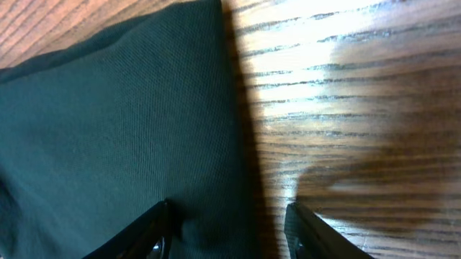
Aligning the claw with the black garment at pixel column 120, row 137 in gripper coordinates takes 4.6 cm left and 2.6 cm up.
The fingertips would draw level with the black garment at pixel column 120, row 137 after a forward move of 1.8 cm.
